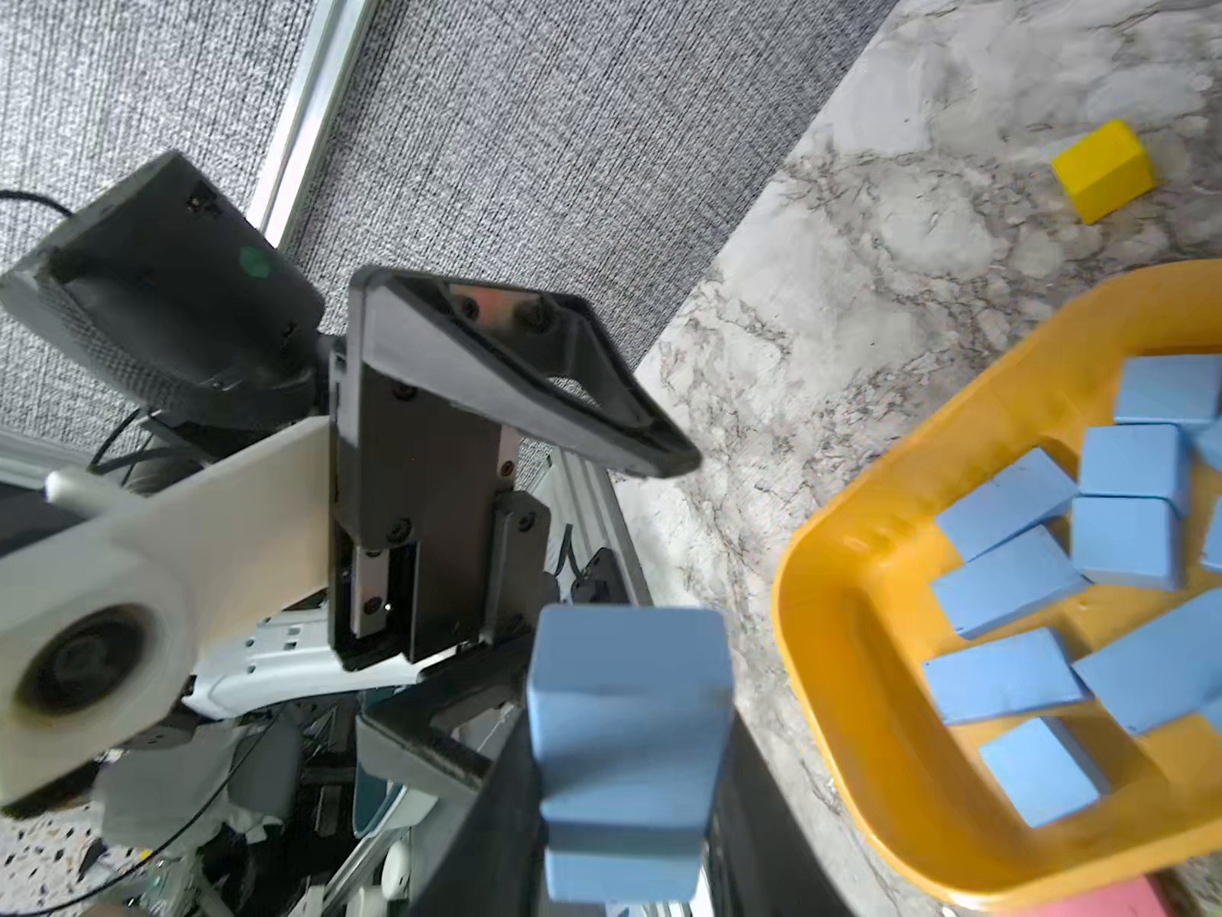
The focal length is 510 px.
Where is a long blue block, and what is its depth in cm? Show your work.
Location: (627, 716)
Edge pixels: (531, 755), (726, 755)
Size in the image = 726 - 531 = 195 px
True size ≈ 3.0 cm
Distance from the camera = focal length · true size / size in the image = 510 · 3.0 / 195 = 7.8 cm
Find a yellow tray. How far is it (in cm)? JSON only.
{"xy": [813, 604], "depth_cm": 31.3}
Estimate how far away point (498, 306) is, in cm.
13.5
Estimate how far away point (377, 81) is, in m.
0.488
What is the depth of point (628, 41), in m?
0.520
